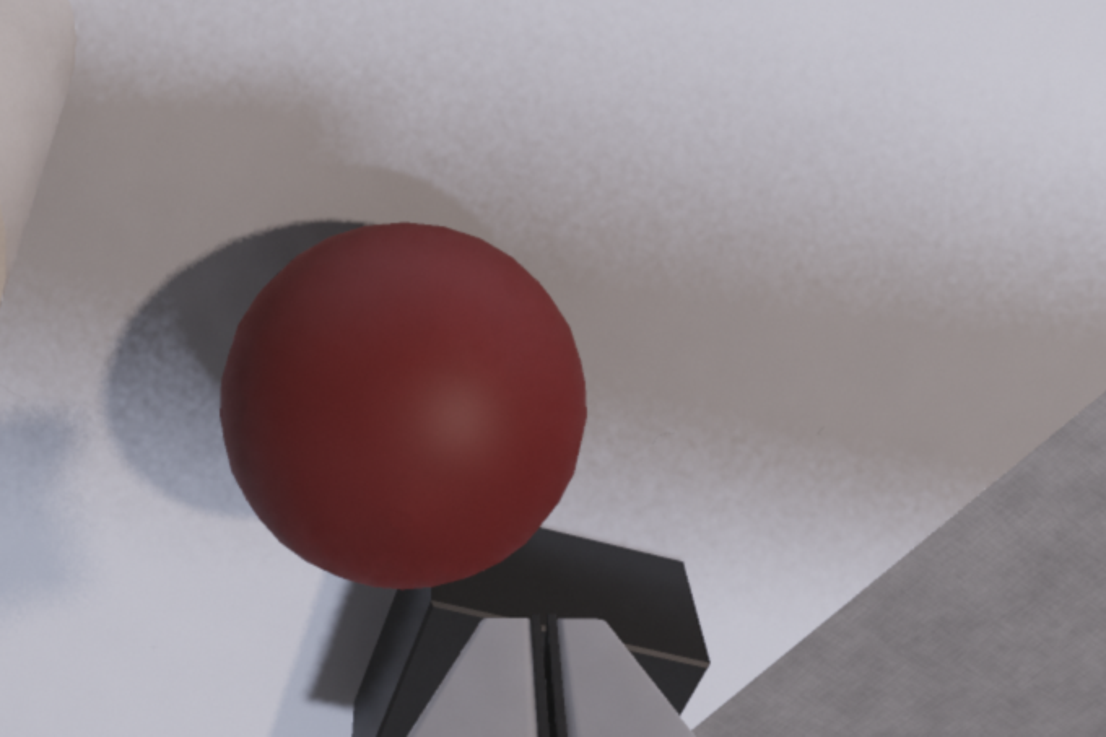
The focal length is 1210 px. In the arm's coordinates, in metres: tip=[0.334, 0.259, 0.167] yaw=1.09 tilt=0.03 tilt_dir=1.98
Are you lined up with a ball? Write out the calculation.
Ball: pixel (402, 405)
Going straight down, the gripper lands at: (490, 171)
Offset right in the image ≈ -0.016 m
Offset up in the image ≈ -0.014 m
Image right, in the arm's axes = (cos(yaw), sin(yaw)) = (cos(1.09), sin(1.09)) = (0.462, 0.887)
Image up, in the arm's axes = (-sin(yaw), cos(yaw)) = (-0.887, 0.462)
Move = offset right · image right + offset up · image up = -0.016 · (0.462, 0.887) + (-0.014) · (-0.887, 0.462) = (0.005, -0.021) m
Goal = tip + move = (0.334, 0.259) + (0.005, -0.021) = (0.339, 0.238) m
Length of the move = √(0.005² + (-0.021)²) = 0.022 m
Lined up (within 0.02 m)? 0.022 ≥ 0.02, so no
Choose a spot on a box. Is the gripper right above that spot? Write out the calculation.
Box: pixel (519, 589)
Going straight down, the gripper lands at: (490, 171)
Offset right in the image ≈ 0.008 m
Offset up in the image ≈ -0.086 m
Image right, in the arm's axes = (cos(yaw), sin(yaw)) = (cos(1.09), sin(1.09)) = (0.462, 0.887)
Image up, in the arm's axes = (-sin(yaw), cos(yaw)) = (-0.887, 0.462)
Move = offset right · image right + offset up · image up = 0.008 · (0.462, 0.887) + (-0.086) · (-0.887, 0.462) = (0.080, -0.033) m
Goal = tip + move = (0.334, 0.259) + (0.080, -0.033) = (0.414, 0.226) m
Length of the move = √(0.080² + (-0.033)²) = 0.087 m
Lined up (within 0.02 m)? 0.087 ≥ 0.02, so no
